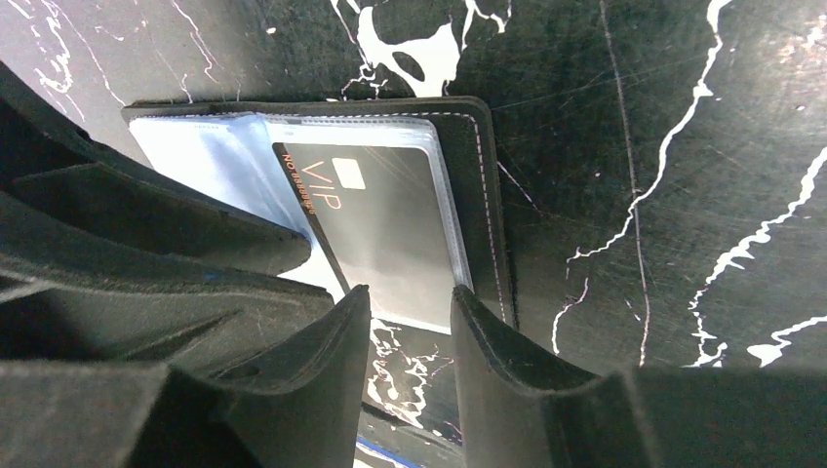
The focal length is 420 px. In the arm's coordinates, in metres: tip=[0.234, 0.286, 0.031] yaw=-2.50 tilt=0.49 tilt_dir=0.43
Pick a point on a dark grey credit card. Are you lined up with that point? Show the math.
Dark grey credit card: pixel (384, 219)
Where the gripper would land: (403, 271)
Error right in the picture ≈ -0.006 m
Error up in the picture ≈ 0.023 m
Picture right, in the arm's axes = (cos(yaw), sin(yaw)) = (cos(-2.50), sin(-2.50)) = (-0.801, -0.598)
Picture up, in the arm's axes = (-sin(yaw), cos(yaw)) = (0.598, -0.801)
Move = error right * picture right + error up * picture up = -0.006 * (-0.801, -0.598) + 0.023 * (0.598, -0.801) = (0.019, -0.015) m
Target = tip + move = (0.234, 0.286) + (0.019, -0.015) = (0.253, 0.271) m
Distance to move = sqrt(0.019^2 + (-0.015)^2) = 0.024 m
Lined up (within 0.02 m)? 0.024 >= 0.02, so no
